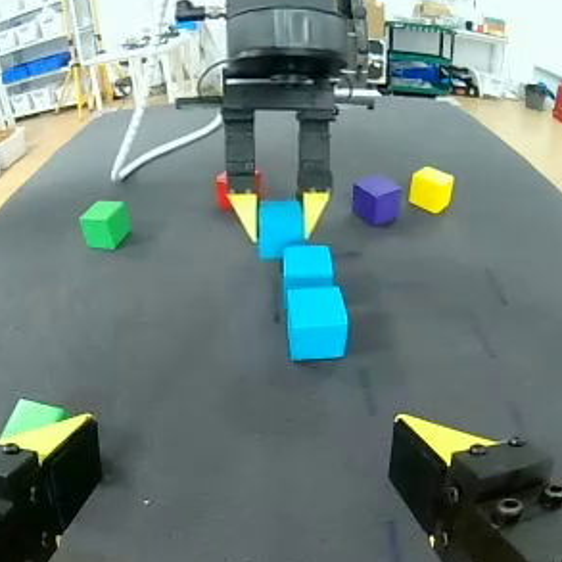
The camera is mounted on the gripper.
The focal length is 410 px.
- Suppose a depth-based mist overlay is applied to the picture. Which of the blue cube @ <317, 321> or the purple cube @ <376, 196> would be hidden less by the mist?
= the blue cube
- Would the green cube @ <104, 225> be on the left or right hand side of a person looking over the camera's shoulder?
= left
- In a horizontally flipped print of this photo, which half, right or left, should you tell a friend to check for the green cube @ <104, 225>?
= right
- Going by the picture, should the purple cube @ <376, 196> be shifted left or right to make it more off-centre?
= right
